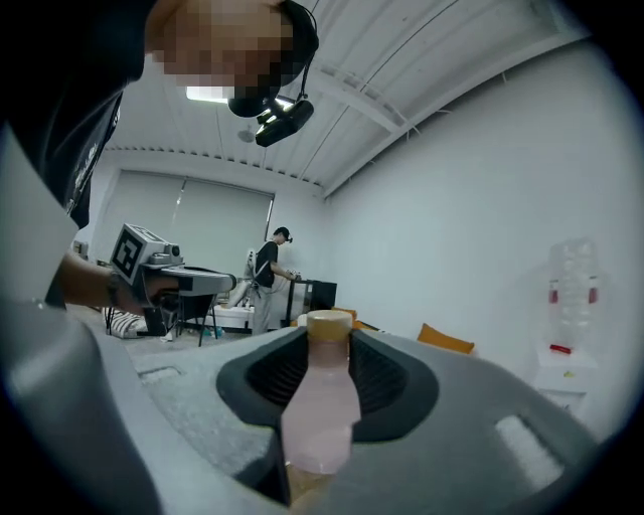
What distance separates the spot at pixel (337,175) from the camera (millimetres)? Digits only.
2697

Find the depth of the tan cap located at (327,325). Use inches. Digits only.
3.9

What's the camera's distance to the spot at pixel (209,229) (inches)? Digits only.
96.1

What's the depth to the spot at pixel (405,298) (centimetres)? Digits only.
131.1

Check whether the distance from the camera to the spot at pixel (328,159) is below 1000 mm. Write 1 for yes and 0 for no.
0

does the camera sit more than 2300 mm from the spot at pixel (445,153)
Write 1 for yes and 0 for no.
0

